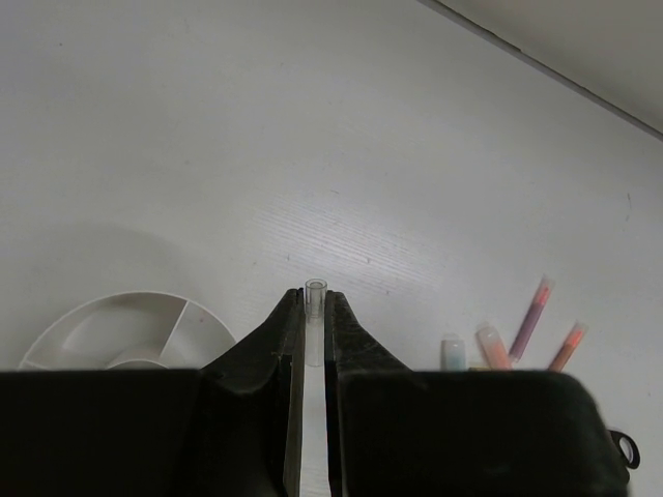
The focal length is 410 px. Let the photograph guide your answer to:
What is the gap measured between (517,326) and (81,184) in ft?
1.61

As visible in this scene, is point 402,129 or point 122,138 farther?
point 402,129

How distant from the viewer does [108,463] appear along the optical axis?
3.0 centimetres

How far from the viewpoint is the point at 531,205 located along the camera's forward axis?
523mm

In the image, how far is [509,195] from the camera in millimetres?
512

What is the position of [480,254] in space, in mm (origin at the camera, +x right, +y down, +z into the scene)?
(175, 0, 487)

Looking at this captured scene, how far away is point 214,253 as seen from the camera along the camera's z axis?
38.3cm

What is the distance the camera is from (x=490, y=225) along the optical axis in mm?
497

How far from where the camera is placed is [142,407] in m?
0.03

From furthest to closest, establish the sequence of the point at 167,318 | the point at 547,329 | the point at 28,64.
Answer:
the point at 547,329
the point at 28,64
the point at 167,318

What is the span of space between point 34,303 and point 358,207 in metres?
0.31

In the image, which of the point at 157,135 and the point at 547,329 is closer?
the point at 157,135

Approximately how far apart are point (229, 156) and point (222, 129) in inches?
1.09

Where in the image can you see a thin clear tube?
(316, 286)

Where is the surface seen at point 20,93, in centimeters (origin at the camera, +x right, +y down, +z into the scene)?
(-26.8, -13.7, 34.2)

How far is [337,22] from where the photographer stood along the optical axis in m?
0.45

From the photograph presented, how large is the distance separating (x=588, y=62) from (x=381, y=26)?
30.1 centimetres

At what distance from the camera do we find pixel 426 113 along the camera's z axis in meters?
0.48
